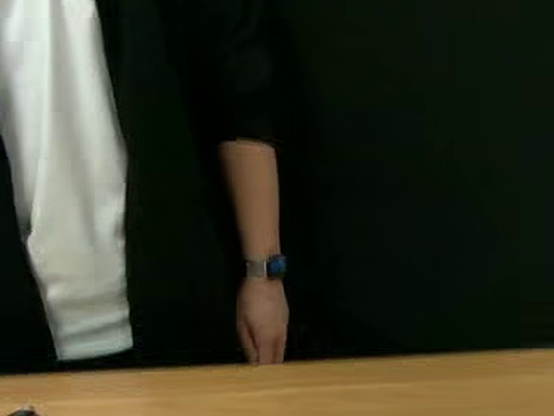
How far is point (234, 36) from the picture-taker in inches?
26.87

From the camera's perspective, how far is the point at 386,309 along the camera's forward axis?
84.7 centimetres

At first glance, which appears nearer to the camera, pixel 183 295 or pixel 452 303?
pixel 183 295

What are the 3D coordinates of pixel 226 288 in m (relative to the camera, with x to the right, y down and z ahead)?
(-0.062, 0.102, 0.727)

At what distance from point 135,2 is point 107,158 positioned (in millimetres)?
174

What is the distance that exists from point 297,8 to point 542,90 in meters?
0.353

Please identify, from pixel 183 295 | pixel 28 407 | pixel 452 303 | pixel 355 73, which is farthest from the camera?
pixel 452 303

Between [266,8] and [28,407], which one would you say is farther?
[266,8]

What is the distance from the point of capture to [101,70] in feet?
2.139

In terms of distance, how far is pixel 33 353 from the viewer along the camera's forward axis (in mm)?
732

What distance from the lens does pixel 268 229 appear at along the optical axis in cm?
71.5

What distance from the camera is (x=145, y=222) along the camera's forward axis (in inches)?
27.01

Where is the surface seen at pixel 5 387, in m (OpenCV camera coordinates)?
(-0.314, 0.209, 0.677)

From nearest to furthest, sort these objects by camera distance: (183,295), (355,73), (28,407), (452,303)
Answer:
(28,407) < (183,295) < (355,73) < (452,303)

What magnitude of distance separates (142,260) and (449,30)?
0.497m

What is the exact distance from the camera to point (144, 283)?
0.707 m

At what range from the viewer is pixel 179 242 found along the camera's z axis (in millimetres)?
697

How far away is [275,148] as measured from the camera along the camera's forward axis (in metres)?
0.724

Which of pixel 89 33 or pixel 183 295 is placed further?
pixel 183 295

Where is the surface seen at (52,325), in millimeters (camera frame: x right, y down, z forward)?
(-276, 146, 722)

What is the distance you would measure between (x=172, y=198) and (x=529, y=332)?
588 millimetres

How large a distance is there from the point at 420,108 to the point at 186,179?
0.333 m

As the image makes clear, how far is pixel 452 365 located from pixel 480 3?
472 mm
